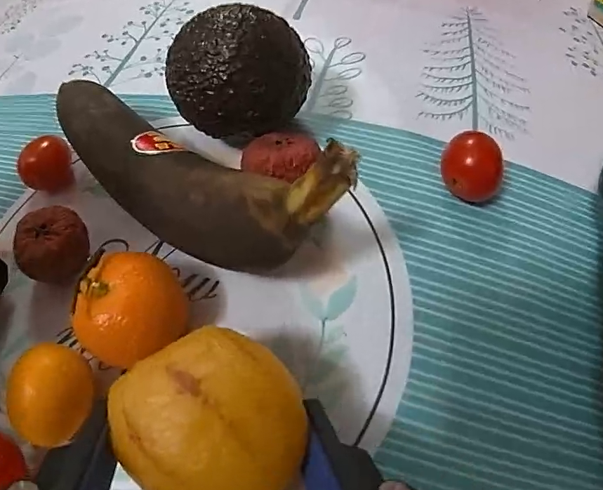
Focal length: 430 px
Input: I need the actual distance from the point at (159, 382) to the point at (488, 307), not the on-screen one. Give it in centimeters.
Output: Looks like 11.6 centimeters.
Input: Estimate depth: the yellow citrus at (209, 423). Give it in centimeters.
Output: 8.2 centimeters from the camera.
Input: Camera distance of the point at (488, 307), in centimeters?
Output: Roughly 14.5 centimeters.
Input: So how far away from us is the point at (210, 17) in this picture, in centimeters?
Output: Somewhere near 15.8 centimeters.
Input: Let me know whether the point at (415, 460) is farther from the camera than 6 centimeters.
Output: Yes.
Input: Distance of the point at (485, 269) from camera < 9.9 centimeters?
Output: No.
